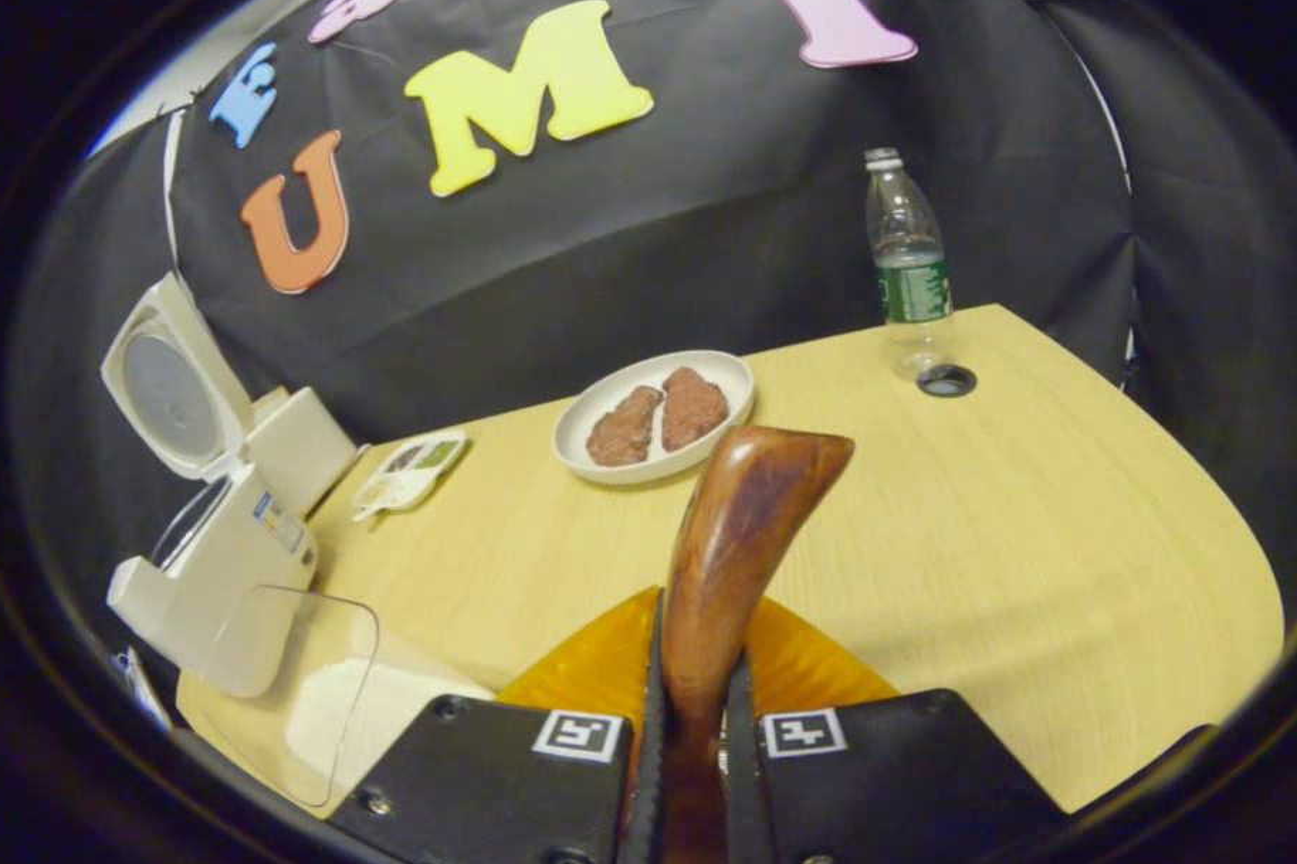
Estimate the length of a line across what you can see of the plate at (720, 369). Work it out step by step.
Physical span ≈ 20.0 cm
Edges: (557, 455), (752, 380)
Span in the image = √((752 - 557)² + (455 - 380)²) = 209 px
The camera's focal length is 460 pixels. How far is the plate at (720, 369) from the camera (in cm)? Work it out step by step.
Distance from the camera = focal length · physical span / span in the image = 460 · 20.0 / 209 = 44.0 cm
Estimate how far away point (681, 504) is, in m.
0.327
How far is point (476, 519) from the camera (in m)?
0.385
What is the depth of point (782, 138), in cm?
47.4
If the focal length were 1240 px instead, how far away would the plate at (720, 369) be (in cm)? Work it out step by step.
Distance from the camera = focal length · physical span / span in the image = 1240 · 20.0 / 209 = 118.7 cm
